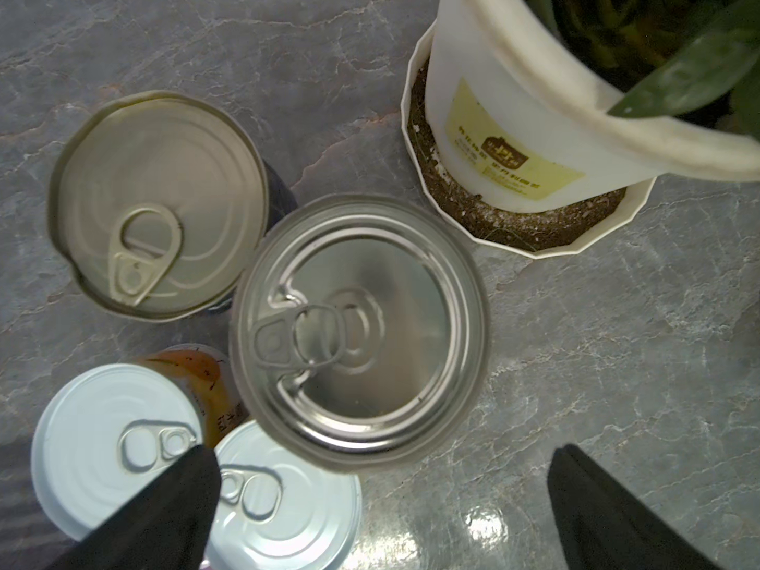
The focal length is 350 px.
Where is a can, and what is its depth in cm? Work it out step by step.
Location: (167, 197)
Edge pixels: (96, 302), (224, 112)
Span in the image = sqrt((224 - 96)^2 + (302 - 112)^2) = 229 px
Actual span: about 7.4 cm
Depth = focal length * actual span / span in the image = 350 * 7.4 / 229 = 11.3 cm
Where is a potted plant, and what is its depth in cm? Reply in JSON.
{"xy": [751, 47], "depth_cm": 7.4}
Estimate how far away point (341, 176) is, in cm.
22.7
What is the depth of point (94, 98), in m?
0.224
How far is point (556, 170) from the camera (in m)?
0.144
